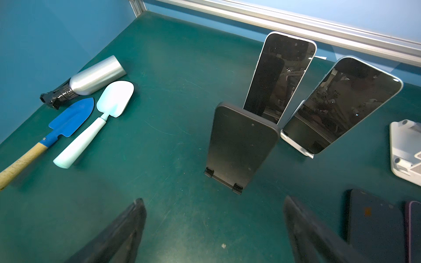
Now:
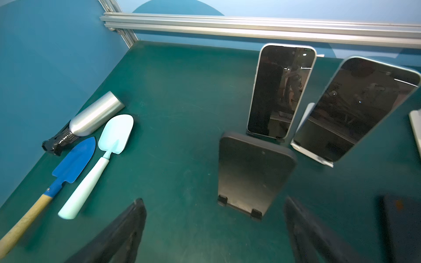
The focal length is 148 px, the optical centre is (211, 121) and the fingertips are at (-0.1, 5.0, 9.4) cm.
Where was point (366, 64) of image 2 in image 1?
[359, 67]
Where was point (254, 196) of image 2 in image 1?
[238, 170]
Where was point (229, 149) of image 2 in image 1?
[223, 118]
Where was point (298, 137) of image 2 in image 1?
[287, 129]
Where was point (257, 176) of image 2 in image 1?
[244, 157]
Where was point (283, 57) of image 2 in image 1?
[286, 47]
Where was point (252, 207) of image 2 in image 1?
[235, 182]
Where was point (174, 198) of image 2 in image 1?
[164, 164]
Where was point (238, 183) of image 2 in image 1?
[225, 158]
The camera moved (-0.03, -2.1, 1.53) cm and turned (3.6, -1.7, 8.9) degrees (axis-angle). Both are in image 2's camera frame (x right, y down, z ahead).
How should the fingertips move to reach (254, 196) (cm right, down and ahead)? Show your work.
In image 1: (238, 170)
Lens distortion: small
Without the rotation = (238, 170) rotated by (-3.6, 1.7, -8.9) degrees = (251, 176)
Disparity in y = 176 − 196 = -20 px
Pixels from centre = 176 − 121 = 55 px
Depth = (focal length × move down − pixels from centre × move ahead) ÷ disparity = (148 × (-2.1) − 55 × 1.53) ÷ (-20) = (-310.8 − 84.15) ÷ (-20) = -394.95 ÷ (-20) = 19.7 cm
Right of the camera ≈ 5.8 cm
Down from the camera ≈ 9.4 cm
From the fingertips = (right, down, depth) − fingertips = (5.8, 9.4, 19.7) − (-0.1, 5.0, 9.4) = (5.9, 4.4, 10.3) cm
Would closing now pinch that exact spot? no
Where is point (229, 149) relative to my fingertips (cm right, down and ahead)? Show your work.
In image 1: (223, 118)
Lens distortion: small, but non-square pixels can throw off triangulation
Estimated depth ≈ 15.1 cm
Right of the camera ≈ 1.9 cm
Down from the camera ≈ 2.6 cm
From the fingertips = (right, down, depth) − fingertips = (1.9, 2.6, 15.1) − (-0.1, 5.0, 9.4) = (2.0, -2.4, 5.7) cm
Would closing now pinch that exact spot? no
